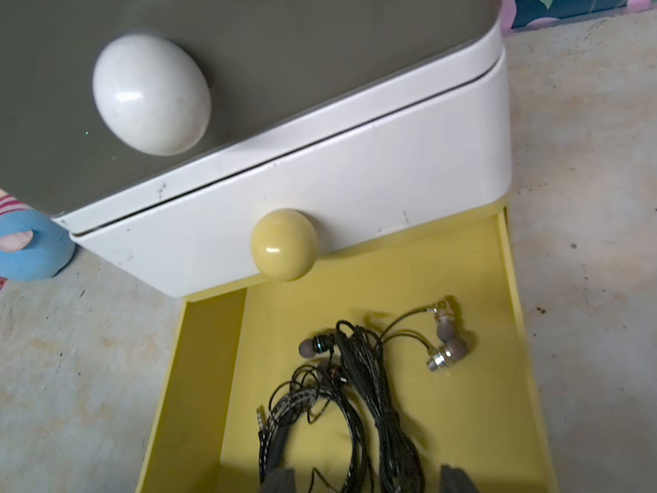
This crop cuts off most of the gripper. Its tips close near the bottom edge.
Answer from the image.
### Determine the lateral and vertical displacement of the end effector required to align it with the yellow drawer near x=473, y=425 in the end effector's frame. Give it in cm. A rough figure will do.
Right: 6 centimeters / down: 7 centimeters.

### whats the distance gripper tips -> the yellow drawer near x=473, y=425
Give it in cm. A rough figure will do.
12 centimeters.

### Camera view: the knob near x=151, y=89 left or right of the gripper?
Left.

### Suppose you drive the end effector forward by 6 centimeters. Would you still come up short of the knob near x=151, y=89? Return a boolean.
False

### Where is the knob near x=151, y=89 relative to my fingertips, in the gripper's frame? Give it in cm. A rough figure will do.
Left: 5 centimeters / up: 9 centimeters / forward: 4 centimeters.

